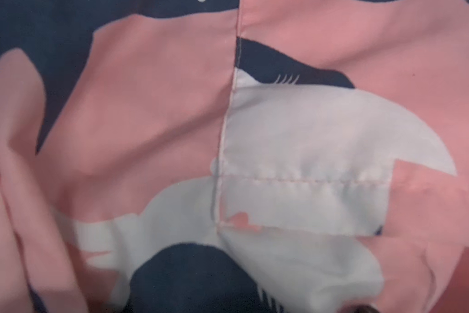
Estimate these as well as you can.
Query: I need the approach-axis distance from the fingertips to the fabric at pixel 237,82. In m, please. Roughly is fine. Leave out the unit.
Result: 0.04
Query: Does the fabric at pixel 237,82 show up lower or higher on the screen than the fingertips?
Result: higher
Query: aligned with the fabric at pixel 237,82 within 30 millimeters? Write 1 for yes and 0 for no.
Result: 0
